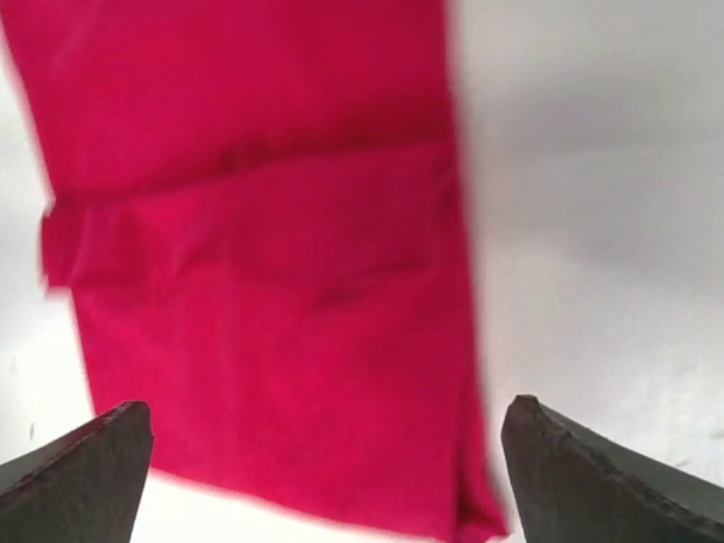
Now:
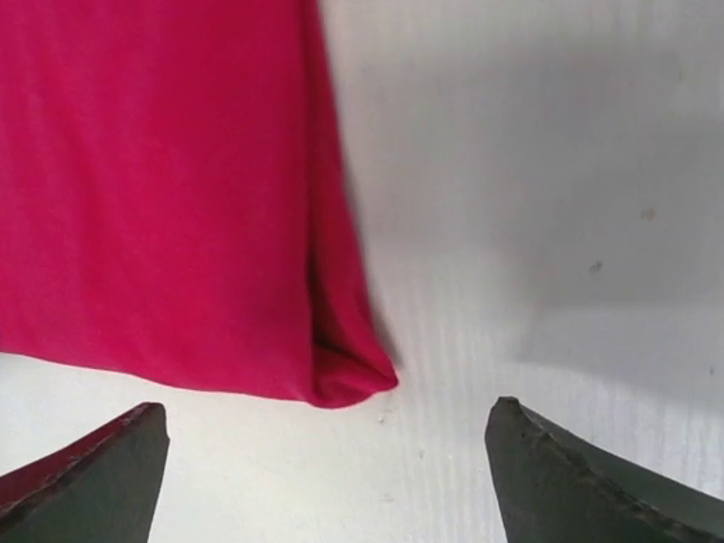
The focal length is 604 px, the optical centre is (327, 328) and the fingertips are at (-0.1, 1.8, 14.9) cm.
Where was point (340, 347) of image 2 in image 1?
[469, 506]
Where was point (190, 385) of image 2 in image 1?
[325, 516]
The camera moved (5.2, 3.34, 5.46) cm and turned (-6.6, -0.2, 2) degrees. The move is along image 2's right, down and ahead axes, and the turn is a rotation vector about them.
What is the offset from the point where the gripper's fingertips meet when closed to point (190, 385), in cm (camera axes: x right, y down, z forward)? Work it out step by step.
Same point in image 1: (325, 516)
Lens distortion: small
With the camera's turn undone = (325, 516) rotated by (6.6, 0.2, -2) degrees = (332, 442)
Shift in x = 332 - 190 = 142 px
Pixels from centre = 332 - 327 = 5 px
Depth = (focal length · move right - pixels from centre · move ahead) / shift = (604 · 5.2 - 5 · 5.46) / 142 = (3140.8 - 27.3) / 142 = 3113.5 / 142 = 21.9 cm
Right of the camera = (x - centre x) · depth / focal length = (190 - 327) · 21.9 / 604 = -5.0 cm
Down from the camera = (y - centre y) · depth / focal length = (385 - 328) · 21.9 / 604 = 2.1 cm
Offset = (right, down, depth) - fingertips = (-5.0, 2.1, 21.9) - (-0.1, 1.8, 14.9) = (-4.9, 0.3, 7.0) cm
Between the fingers? no
